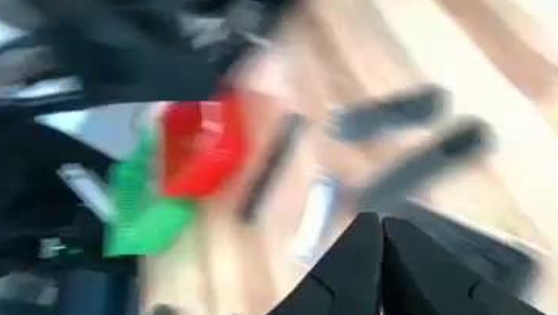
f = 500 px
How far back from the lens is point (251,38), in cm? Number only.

65.0

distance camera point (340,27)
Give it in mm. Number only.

526

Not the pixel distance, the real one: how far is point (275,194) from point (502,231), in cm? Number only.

25.4

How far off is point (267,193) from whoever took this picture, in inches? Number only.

20.7

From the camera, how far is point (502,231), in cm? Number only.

30.1

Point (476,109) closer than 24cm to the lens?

no

